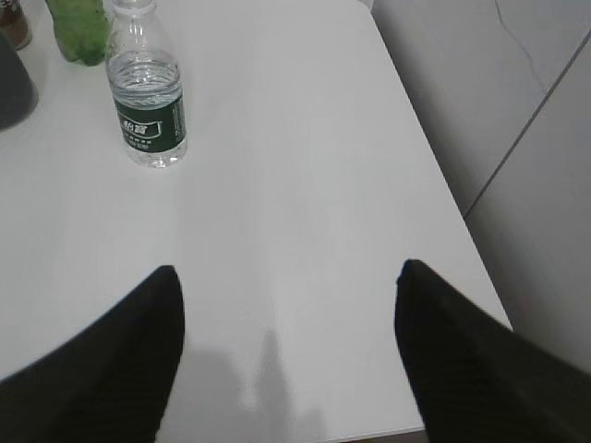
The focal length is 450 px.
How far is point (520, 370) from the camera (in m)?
0.072
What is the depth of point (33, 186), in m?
0.422
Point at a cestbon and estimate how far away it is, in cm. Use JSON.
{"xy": [149, 97], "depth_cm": 38.9}
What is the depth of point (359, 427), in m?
0.322
